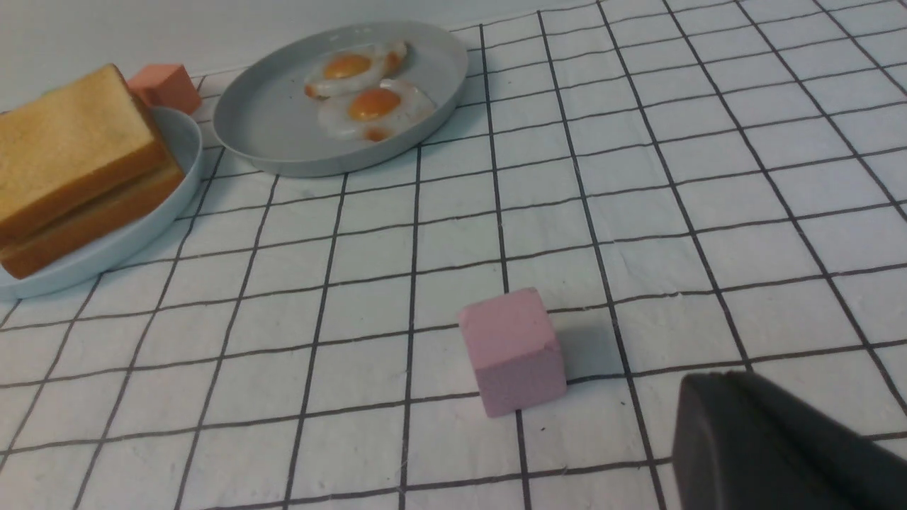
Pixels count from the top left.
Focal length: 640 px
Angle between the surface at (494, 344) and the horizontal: 1 deg
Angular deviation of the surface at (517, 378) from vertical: 1 deg
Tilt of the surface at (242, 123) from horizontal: 25 deg
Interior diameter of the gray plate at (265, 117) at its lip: 17.2 cm
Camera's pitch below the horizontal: 43 deg
